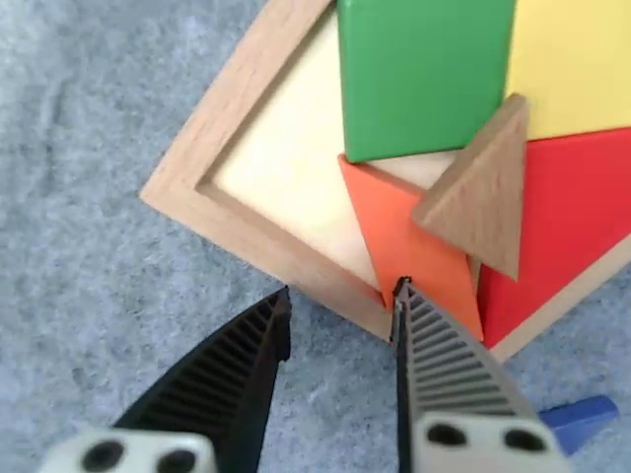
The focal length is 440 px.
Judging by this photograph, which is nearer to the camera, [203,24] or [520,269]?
[203,24]

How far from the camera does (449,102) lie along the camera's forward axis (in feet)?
0.32

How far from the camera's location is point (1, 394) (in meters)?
0.14

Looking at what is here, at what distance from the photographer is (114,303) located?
0.420 feet

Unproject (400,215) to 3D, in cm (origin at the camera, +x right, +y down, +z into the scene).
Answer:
(2.2, -0.5, 11.3)

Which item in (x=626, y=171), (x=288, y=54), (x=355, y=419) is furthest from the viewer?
(x=355, y=419)

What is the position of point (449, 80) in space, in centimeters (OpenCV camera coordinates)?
(2.9, -3.3, 9.6)

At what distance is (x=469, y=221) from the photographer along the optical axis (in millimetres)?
104

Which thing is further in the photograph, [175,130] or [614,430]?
[614,430]

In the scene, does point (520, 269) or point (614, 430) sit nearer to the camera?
point (520, 269)

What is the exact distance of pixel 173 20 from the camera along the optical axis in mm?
94

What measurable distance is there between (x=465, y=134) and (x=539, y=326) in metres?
0.07

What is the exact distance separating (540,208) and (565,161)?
1.3 centimetres

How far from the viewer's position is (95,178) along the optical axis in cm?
10.9

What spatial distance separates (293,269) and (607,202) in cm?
8.4

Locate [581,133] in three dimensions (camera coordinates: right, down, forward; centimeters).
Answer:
(6.4, -2.5, 10.7)

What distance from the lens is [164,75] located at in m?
0.10

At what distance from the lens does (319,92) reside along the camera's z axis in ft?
0.34

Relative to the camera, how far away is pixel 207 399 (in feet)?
0.29

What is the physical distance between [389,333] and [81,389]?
0.326 ft

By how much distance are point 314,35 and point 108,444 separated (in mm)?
87

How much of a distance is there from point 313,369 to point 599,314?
98 mm

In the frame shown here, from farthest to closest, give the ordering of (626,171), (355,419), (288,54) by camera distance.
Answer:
1. (355,419)
2. (626,171)
3. (288,54)
